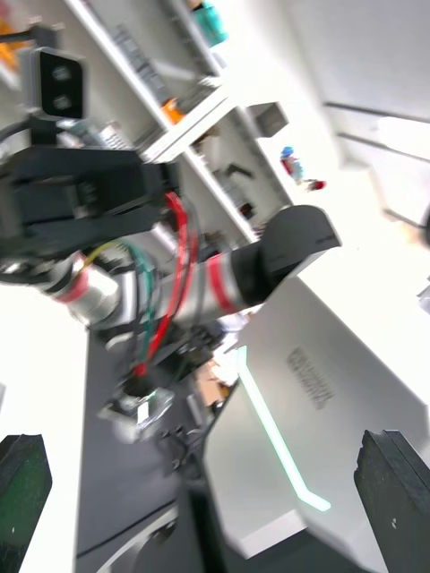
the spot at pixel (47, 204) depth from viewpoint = 0.21 metres
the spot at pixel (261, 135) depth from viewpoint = 2.66 metres
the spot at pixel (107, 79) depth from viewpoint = 2.50 metres
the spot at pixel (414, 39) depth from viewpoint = 1.86 metres
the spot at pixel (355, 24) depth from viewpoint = 2.13 metres
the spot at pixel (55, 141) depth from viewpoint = 0.26 metres
